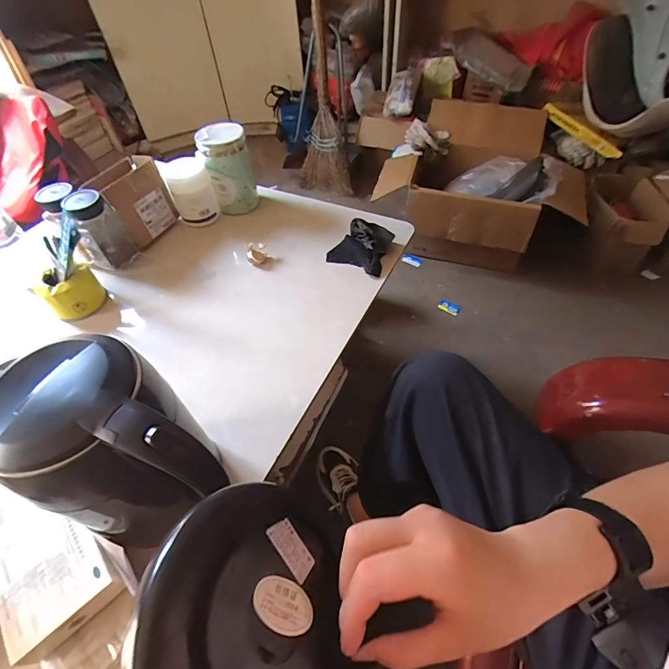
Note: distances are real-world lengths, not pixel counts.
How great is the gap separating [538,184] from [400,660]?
1.278m

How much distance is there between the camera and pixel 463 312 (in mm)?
1260

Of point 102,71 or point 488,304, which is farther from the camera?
point 102,71

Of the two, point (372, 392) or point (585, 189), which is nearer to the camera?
point (372, 392)

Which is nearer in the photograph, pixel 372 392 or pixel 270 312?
pixel 270 312

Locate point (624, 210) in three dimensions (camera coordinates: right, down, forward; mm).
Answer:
(1060, -452, 1394)

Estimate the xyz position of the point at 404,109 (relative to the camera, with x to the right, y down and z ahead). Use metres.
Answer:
(0.288, -0.924, 1.568)

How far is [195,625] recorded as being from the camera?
0.187 m

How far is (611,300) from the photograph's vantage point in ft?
4.267

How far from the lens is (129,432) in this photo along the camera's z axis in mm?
283

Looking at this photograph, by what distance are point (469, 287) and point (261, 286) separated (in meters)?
0.850

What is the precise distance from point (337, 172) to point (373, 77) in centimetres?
53.7

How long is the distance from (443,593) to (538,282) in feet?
4.356

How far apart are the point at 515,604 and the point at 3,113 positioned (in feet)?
5.561

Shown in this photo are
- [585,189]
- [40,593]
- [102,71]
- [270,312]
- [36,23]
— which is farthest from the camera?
[102,71]

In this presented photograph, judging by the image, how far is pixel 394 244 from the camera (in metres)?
0.772

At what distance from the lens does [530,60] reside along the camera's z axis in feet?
5.140

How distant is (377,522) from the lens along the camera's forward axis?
0.749 ft

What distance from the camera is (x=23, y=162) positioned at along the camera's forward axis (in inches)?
44.61

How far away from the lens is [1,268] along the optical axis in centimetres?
70.7

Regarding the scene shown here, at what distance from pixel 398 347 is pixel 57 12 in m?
1.923

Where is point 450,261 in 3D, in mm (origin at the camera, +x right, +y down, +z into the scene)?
(431, -273, 1419)

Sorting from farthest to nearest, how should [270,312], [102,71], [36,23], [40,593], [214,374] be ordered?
[102,71] → [36,23] → [270,312] → [214,374] → [40,593]
